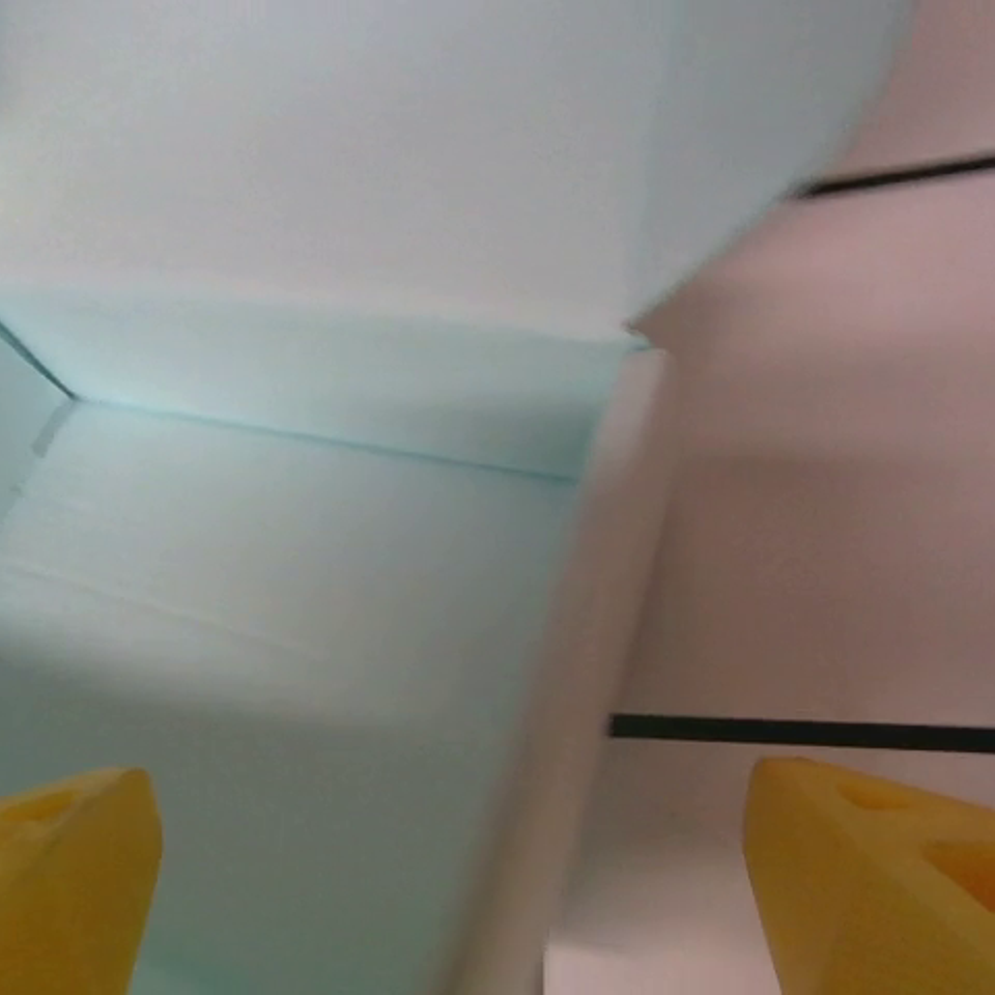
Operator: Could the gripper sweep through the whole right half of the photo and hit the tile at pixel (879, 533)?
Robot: yes
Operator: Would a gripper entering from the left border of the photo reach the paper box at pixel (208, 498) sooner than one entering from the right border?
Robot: yes
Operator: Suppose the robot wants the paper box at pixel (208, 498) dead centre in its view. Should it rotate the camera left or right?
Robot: left
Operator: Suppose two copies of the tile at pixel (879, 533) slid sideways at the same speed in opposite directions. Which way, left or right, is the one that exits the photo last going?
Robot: left
